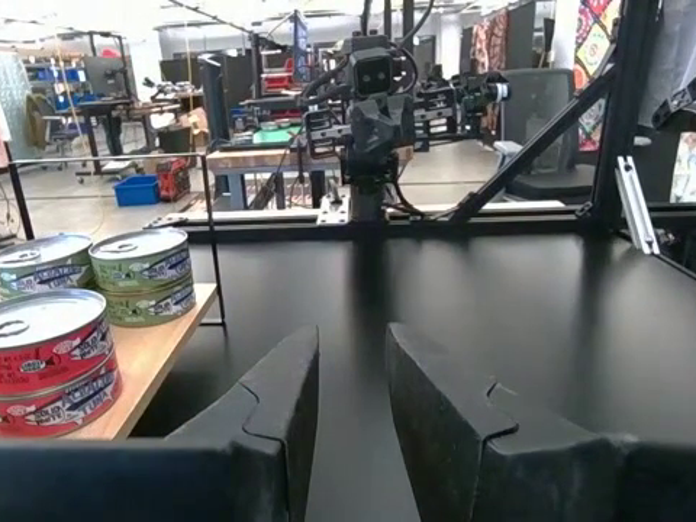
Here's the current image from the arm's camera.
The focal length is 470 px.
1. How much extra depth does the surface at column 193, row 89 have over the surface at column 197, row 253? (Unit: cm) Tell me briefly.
Roughly 322.4 cm farther from the camera.
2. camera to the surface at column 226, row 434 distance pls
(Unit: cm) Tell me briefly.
The camera is 5.8 cm from the surface at column 226, row 434.
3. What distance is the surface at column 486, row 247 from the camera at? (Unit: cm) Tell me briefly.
Depth: 69.3 cm.
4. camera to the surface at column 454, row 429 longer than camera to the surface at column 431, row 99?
No.
